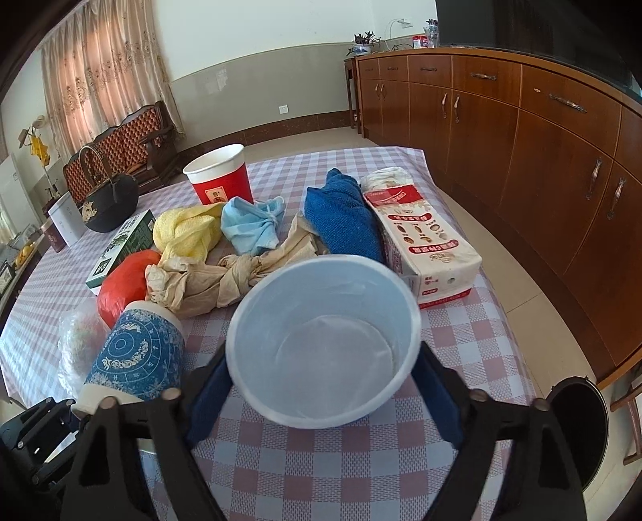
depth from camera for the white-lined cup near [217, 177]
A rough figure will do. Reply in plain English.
Looks like 21 cm.
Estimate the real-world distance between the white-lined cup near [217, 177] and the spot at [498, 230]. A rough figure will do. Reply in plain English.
They're about 102 cm apart.
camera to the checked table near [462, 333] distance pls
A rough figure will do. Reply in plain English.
I'd estimate 14 cm.
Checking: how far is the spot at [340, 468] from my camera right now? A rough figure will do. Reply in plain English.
The depth is 10 cm.
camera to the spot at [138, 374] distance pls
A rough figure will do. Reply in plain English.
Roughly 9 cm.
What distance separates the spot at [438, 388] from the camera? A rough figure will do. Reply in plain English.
It's about 8 cm away.
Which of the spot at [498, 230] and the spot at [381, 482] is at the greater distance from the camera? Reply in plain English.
It would be the spot at [498, 230].
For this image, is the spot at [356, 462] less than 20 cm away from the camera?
yes
